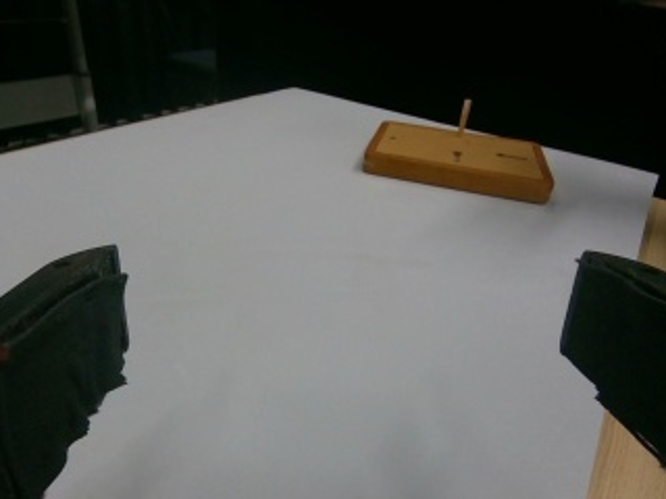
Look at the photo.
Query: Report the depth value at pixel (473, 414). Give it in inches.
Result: Estimated at 8.3 inches.
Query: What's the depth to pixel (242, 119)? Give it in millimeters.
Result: That's 558 millimeters.
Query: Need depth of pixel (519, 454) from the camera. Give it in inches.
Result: The camera is 7.7 inches from pixel (519, 454).
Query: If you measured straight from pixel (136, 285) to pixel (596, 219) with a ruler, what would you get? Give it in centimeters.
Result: Approximately 37.4 centimeters.
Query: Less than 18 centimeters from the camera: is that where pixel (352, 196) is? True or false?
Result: false
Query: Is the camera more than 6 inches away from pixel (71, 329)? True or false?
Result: false
